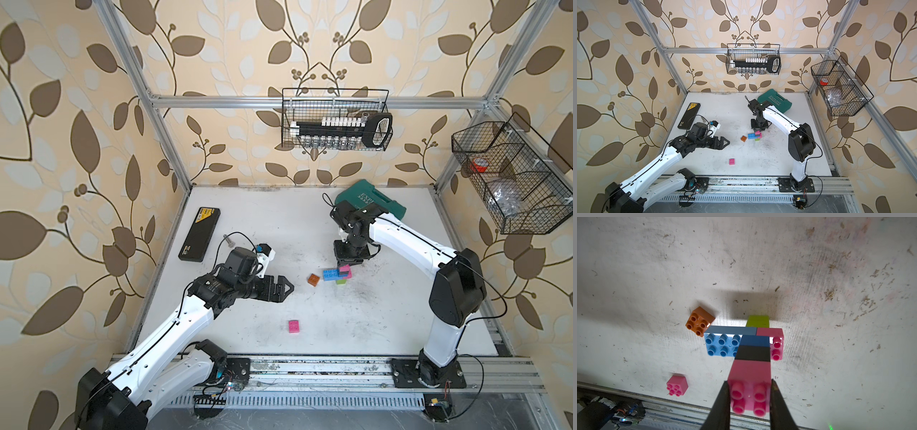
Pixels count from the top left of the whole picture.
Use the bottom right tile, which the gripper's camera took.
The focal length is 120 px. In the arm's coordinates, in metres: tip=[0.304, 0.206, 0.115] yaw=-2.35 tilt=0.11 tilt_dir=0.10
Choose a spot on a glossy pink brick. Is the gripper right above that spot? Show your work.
Glossy pink brick: at (749, 370)
Where the gripper would land: (750, 388)
Offset right in the picture ≈ -0.001 m
Offset up in the picture ≈ 0.016 m
Picture right, in the arm's axes = (cos(yaw), sin(yaw)) = (cos(-2.35), sin(-2.35)) = (-0.703, -0.711)
Picture up, in the arm's axes = (-sin(yaw), cos(yaw)) = (0.711, -0.703)
Move = offset right × picture right + offset up × picture up = -0.001 × (-0.703, -0.711) + 0.016 × (0.711, -0.703) = (0.012, -0.011) m
Goal = tip + move = (0.304, 0.206) + (0.012, -0.011) = (0.316, 0.195) m
Distance to move = √(0.012² + (-0.011)²) = 0.016 m
Lined up (within 0.02 m)? 0.016 < 0.02, so yes
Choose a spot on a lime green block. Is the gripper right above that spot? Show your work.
Lime green block: at (758, 321)
Where the gripper would land: (750, 388)
Offset right in the picture ≈ 0.002 m
Offset up in the picture ≈ 0.016 m
Picture right, in the arm's axes = (cos(yaw), sin(yaw)) = (cos(-2.35), sin(-2.35)) = (-0.703, -0.711)
Picture up, in the arm's axes = (-sin(yaw), cos(yaw)) = (0.711, -0.703)
Move = offset right × picture right + offset up × picture up = 0.002 × (-0.703, -0.711) + 0.016 × (0.711, -0.703) = (0.010, -0.013) m
Goal = tip + move = (0.304, 0.206) + (0.010, -0.013) = (0.314, 0.193) m
Distance to move = √(0.010² + (-0.013)²) = 0.016 m
Lined up (within 0.02 m)? 0.016 < 0.02, so yes
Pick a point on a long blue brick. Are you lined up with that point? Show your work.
Long blue brick: at (722, 344)
Where the gripper would land: (750, 388)
Offset right in the picture ≈ -0.039 m
Offset up in the picture ≈ 0.004 m
Picture right, in the arm's axes = (cos(yaw), sin(yaw)) = (cos(-2.35), sin(-2.35)) = (-0.703, -0.711)
Picture up, in the arm's axes = (-sin(yaw), cos(yaw)) = (0.711, -0.703)
Move = offset right × picture right + offset up × picture up = -0.039 × (-0.703, -0.711) + 0.004 × (0.711, -0.703) = (0.030, 0.025) m
Goal = tip + move = (0.304, 0.206) + (0.030, 0.025) = (0.334, 0.231) m
Distance to move = √(0.030² + 0.025²) = 0.039 m
Lined up (within 0.02 m)? 0.039 ≥ 0.02, so no
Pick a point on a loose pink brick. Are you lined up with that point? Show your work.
Loose pink brick: at (677, 385)
Where the gripper would land: (750, 388)
Offset right in the picture ≈ -0.158 m
Offset up in the picture ≈ -0.126 m, ignoring height (the point only appears above the landing spot because of the viewpoint)
Picture right, in the arm's axes = (cos(yaw), sin(yaw)) = (cos(-2.35), sin(-2.35)) = (-0.703, -0.711)
Picture up, in the arm's axes = (-sin(yaw), cos(yaw)) = (0.711, -0.703)
Move = offset right × picture right + offset up × picture up = -0.158 × (-0.703, -0.711) + (-0.126) × (0.711, -0.703) = (0.021, 0.201) m
Goal = tip + move = (0.304, 0.206) + (0.021, 0.201) = (0.325, 0.407) m
Distance to move = √(0.021² + 0.201²) = 0.202 m
Lined up (within 0.02 m)? 0.202 ≥ 0.02, so no
